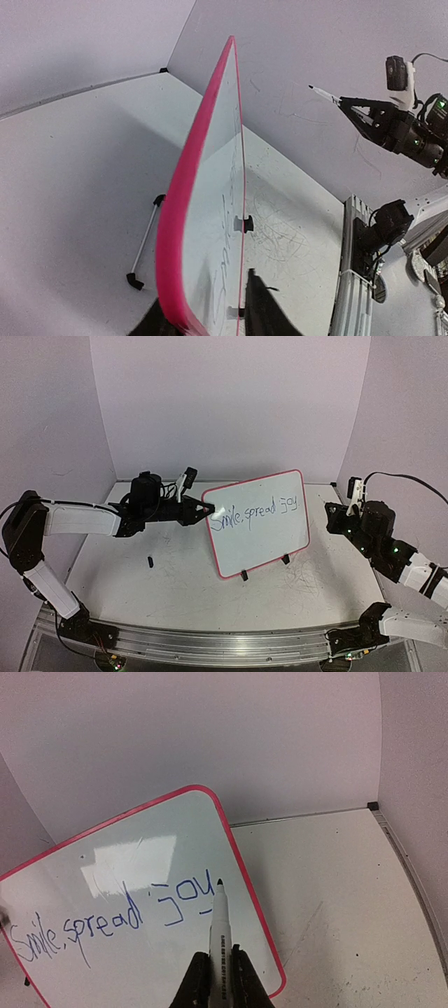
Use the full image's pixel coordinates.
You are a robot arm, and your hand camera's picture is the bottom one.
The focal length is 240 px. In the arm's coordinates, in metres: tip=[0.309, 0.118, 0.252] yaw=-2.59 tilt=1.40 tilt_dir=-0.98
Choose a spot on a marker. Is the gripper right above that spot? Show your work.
Marker: at (219, 941)
Spot straight below the gripper: (224, 961)
Gap right in the picture ≈ -0.001 m
Gap up in the picture ≈ 0.006 m
Picture right, in the arm's axes = (cos(yaw), sin(yaw)) = (cos(-2.59), sin(-2.59)) = (-0.852, -0.524)
Picture up, in the arm's axes = (-sin(yaw), cos(yaw)) = (0.524, -0.852)
Move = gap right × picture right + gap up × picture up = -0.001 × (-0.852, -0.524) + 0.006 × (0.524, -0.852) = (0.004, -0.005) m
Goal = tip + move = (0.309, 0.118) + (0.004, -0.005) = (0.313, 0.113) m
Length of the move = √(0.004² + (-0.005)²) = 0.006 m
Lined up (within 0.02 m)? 0.006 < 0.02, so yes
